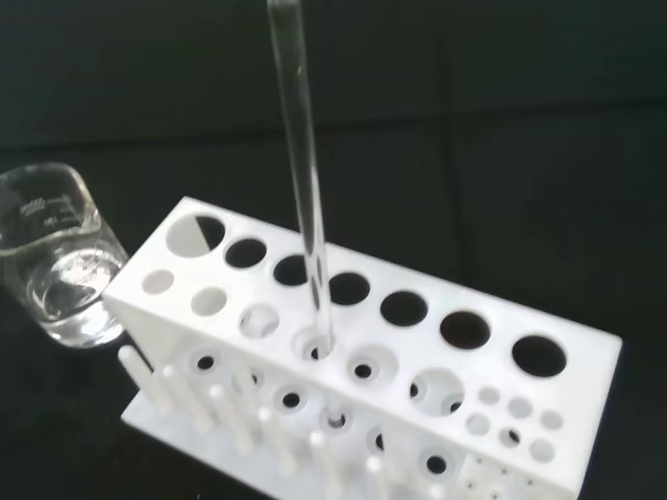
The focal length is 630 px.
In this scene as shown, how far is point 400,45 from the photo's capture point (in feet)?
1.84

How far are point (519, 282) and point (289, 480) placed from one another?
0.18 metres

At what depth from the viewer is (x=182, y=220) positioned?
1.110ft

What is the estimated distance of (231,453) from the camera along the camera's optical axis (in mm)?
339

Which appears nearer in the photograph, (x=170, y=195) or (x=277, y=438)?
(x=277, y=438)

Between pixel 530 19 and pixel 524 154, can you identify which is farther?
pixel 530 19

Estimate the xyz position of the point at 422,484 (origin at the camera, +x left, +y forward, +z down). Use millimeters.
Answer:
(-42, 315, 115)

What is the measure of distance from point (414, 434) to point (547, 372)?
0.12 m

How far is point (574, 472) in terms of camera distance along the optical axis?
0.23 m

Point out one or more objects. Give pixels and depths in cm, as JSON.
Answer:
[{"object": "rack", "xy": [417, 344], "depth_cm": 27.2}, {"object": "rod", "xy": [303, 188], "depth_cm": 20.4}]

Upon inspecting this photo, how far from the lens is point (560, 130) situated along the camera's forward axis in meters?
0.47

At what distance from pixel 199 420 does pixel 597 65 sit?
410mm

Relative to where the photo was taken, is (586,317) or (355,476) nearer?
(355,476)

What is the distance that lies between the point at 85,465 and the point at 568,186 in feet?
1.14

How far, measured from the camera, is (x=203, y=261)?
0.32 metres

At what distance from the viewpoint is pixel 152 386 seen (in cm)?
33.3

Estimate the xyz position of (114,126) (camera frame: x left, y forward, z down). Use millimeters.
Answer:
(185, 535, -104)

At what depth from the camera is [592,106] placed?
1.590ft
